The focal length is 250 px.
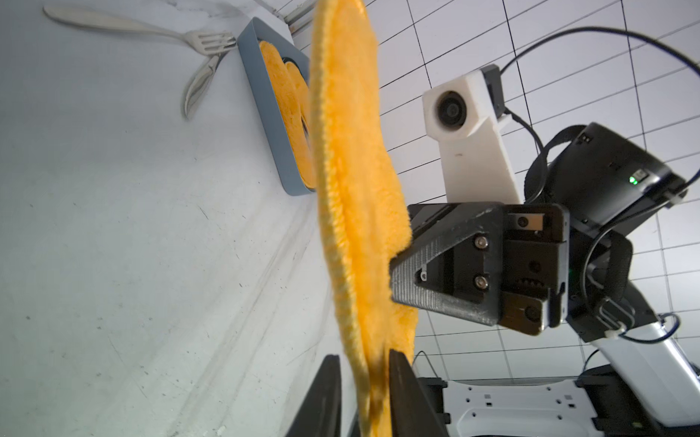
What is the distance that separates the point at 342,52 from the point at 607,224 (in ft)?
0.620

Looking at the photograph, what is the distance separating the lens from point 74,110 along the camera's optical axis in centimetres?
20.5

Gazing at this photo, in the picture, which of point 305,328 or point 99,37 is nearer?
point 99,37

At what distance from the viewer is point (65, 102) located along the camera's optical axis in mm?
201

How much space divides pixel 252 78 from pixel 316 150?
1.327 ft

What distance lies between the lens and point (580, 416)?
319 millimetres

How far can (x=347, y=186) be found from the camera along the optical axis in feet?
0.264

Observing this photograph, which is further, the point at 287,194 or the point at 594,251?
the point at 287,194

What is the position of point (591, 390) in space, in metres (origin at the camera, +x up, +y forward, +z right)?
(-0.220, 0.329, 0.330)

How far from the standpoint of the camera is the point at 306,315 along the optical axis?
1.289ft

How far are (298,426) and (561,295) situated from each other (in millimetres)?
132

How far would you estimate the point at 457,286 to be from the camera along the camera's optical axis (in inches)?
5.27

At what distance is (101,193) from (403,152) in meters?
0.537

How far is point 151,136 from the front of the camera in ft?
0.826

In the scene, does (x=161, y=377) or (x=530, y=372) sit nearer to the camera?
(x=161, y=377)

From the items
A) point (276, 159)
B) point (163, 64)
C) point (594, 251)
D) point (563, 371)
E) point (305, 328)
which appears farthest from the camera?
point (563, 371)

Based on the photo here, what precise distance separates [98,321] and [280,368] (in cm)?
19.7

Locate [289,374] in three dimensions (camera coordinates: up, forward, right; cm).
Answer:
(-19.3, 33.2, -7.9)

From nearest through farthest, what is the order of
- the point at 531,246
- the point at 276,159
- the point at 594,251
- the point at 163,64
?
the point at 531,246
the point at 594,251
the point at 163,64
the point at 276,159

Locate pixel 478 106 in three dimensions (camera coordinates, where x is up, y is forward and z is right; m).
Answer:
(0.050, 0.120, 0.062)

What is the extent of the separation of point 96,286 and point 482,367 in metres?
0.824

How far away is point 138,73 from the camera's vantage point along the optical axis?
256mm

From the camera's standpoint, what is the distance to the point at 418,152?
1.968 feet
